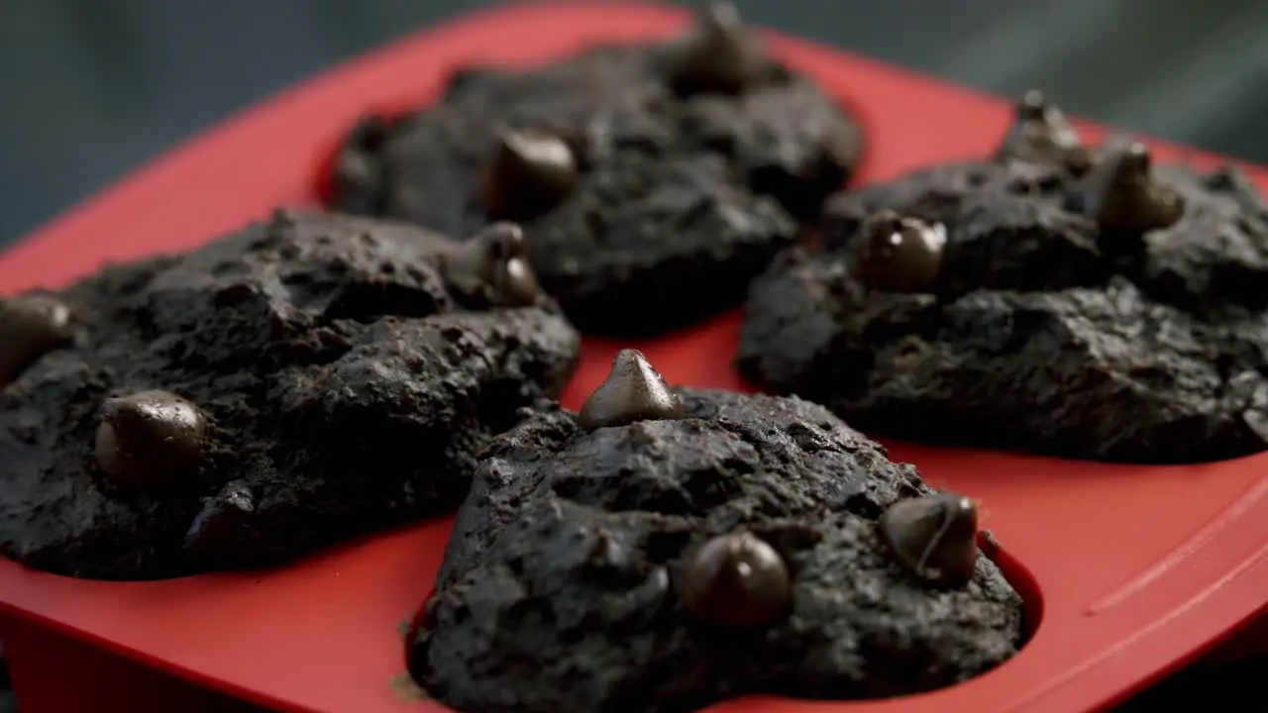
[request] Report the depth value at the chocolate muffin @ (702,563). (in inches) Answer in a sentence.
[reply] The depth is 8.9 inches.
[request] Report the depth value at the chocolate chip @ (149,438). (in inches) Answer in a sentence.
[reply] The depth is 9.8 inches.
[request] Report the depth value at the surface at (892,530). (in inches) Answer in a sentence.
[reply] The depth is 9.3 inches.
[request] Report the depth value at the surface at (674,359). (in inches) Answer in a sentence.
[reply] The depth is 11.6 inches.
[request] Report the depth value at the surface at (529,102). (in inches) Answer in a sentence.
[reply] The depth is 13.3 inches.
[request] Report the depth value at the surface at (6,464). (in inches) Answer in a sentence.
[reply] The depth is 10.4 inches.
